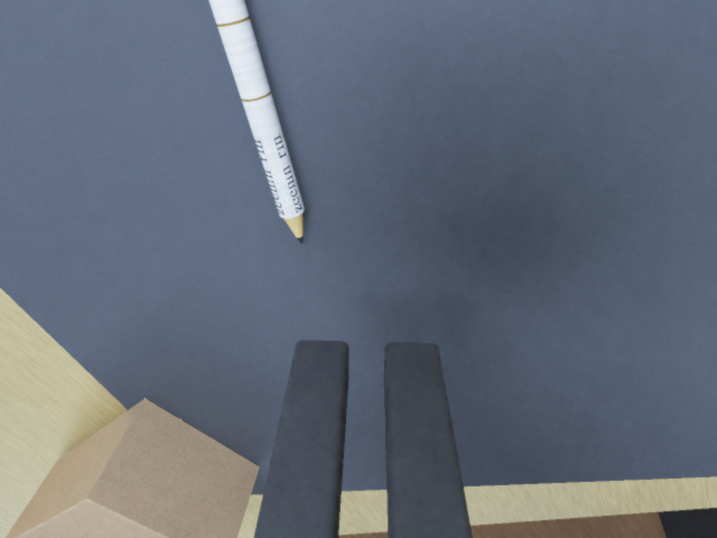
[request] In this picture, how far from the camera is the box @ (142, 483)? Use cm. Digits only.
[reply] 21.7
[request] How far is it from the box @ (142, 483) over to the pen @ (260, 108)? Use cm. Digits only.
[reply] 18.3
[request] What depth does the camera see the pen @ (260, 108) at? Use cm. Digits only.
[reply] 12.6
